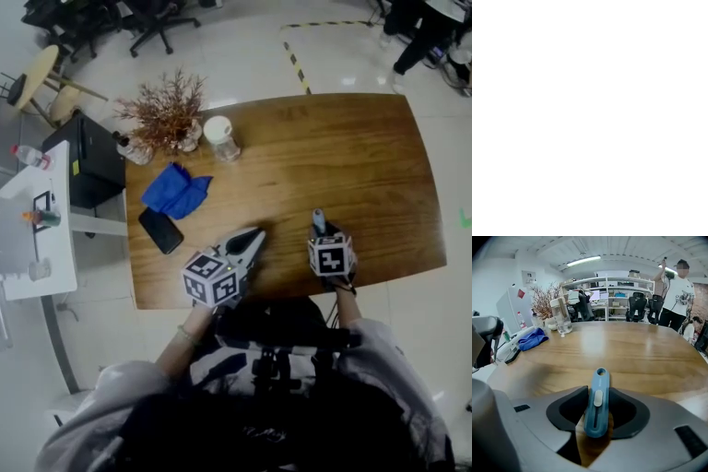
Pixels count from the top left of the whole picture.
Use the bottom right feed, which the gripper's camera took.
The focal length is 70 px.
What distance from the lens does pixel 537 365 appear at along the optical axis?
185 mm

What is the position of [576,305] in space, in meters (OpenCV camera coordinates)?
(-0.349, -1.125, 1.454)

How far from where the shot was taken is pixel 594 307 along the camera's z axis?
69.62 inches

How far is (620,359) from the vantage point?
15.1 cm

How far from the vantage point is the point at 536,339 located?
0.968 feet

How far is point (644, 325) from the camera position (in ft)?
0.992

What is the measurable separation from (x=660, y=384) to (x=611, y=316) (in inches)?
131.26

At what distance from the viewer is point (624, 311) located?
122.69 inches

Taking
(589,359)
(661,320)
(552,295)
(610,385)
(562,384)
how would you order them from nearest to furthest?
(610,385) < (562,384) < (589,359) < (552,295) < (661,320)

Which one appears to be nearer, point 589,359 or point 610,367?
point 610,367

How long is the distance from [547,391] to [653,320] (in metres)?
2.450

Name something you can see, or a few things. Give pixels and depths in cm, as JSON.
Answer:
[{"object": "utility knife", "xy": [596, 401], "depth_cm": 9.1}]

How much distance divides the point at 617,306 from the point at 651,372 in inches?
116.08

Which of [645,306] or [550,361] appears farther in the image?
[645,306]

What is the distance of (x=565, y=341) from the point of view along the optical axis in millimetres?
265

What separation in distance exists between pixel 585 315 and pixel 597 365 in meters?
1.716

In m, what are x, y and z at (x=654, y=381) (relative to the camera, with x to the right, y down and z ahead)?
(0.120, 0.052, 0.093)

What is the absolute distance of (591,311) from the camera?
1.594m
